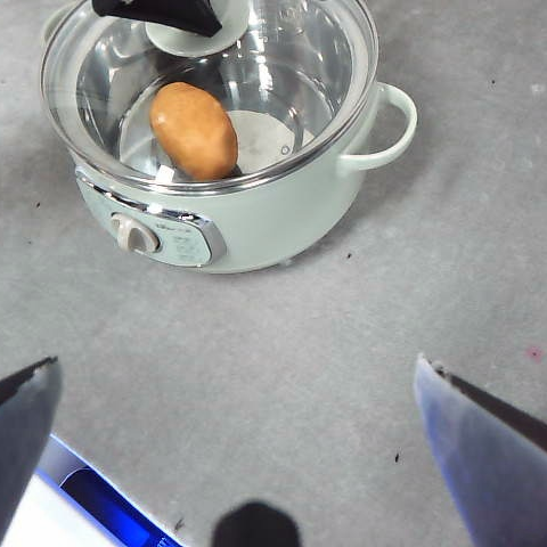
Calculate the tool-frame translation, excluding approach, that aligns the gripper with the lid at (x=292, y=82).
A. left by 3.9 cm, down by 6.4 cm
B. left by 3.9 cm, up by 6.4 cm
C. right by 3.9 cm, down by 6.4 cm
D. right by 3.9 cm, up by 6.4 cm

D

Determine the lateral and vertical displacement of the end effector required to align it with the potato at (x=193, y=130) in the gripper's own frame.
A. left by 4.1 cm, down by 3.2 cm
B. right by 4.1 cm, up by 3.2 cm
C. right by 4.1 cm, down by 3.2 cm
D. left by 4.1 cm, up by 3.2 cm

D

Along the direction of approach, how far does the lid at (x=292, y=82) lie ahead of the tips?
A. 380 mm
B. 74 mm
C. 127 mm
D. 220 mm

A

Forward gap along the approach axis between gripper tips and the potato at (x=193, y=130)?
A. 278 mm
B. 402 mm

A

